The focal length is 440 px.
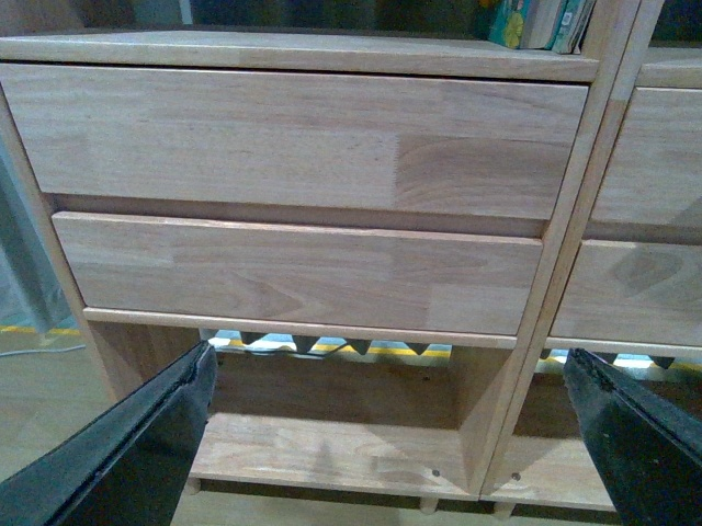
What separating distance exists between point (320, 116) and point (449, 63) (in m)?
0.121

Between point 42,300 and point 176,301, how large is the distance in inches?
31.76

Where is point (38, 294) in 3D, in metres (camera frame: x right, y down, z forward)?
(-0.785, 0.063, 1.093)

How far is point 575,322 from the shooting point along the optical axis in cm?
51.3

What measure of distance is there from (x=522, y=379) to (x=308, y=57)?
0.457 m

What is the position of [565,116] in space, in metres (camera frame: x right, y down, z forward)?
(0.191, -0.136, 0.386)

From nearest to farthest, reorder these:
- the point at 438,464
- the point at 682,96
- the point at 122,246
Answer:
the point at 682,96, the point at 122,246, the point at 438,464

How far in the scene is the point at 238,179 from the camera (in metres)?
0.443

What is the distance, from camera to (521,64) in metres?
0.367

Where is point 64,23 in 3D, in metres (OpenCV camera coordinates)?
(-0.326, -0.280, 0.494)

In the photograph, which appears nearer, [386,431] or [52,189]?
[52,189]

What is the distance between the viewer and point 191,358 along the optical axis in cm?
9.0

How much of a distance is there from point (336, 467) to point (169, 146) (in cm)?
57.3

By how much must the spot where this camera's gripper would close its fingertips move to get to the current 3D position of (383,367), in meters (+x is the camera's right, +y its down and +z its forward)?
(0.062, 0.191, 0.844)

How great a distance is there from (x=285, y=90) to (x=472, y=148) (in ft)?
0.586

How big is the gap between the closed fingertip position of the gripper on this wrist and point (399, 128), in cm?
33.7

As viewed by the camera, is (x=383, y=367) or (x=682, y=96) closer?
(x=682, y=96)

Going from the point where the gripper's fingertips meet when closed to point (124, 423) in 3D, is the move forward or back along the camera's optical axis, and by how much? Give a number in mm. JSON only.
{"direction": "back", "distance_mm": 30}

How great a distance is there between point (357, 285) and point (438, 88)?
0.225 m

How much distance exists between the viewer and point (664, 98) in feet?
1.225

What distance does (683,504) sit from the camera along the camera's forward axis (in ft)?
0.230

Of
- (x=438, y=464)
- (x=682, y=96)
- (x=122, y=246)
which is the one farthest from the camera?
(x=438, y=464)

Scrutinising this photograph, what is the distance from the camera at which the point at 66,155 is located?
0.445m

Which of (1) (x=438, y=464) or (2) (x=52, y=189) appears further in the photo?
(1) (x=438, y=464)

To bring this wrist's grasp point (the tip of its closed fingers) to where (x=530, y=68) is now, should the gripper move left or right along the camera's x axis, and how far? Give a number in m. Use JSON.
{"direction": "right", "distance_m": 0.143}

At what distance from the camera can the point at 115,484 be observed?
6.6 cm

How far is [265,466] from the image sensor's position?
0.740 metres
